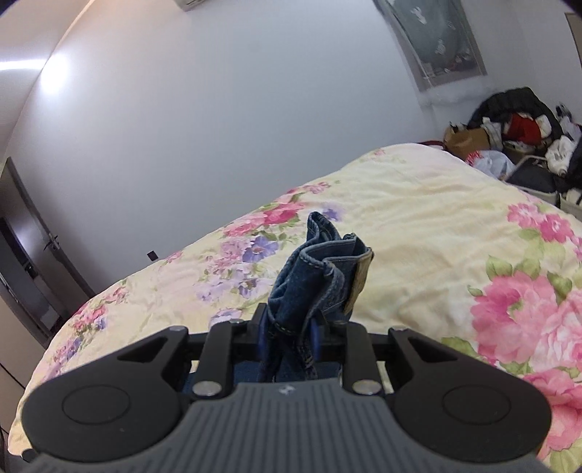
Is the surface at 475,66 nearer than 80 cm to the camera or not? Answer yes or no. No
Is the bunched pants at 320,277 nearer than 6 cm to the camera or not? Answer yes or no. No
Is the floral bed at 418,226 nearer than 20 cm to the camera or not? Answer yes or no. No
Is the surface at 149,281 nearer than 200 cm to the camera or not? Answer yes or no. Yes
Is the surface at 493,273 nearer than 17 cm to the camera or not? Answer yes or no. No
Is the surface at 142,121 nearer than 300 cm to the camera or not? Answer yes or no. Yes
